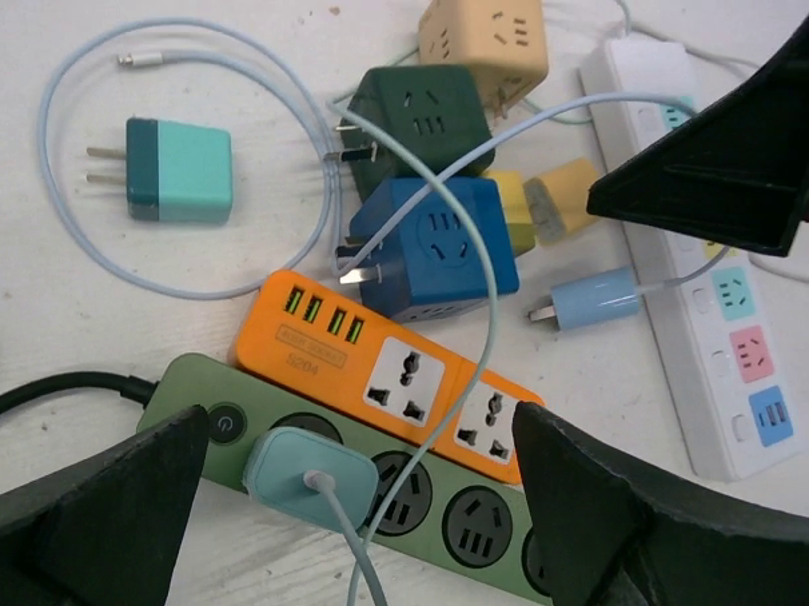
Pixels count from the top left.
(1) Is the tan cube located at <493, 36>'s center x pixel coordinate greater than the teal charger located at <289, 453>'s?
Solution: yes
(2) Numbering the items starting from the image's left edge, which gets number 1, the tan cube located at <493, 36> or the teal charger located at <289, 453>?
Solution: the teal charger
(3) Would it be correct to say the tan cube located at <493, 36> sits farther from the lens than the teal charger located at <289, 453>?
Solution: yes
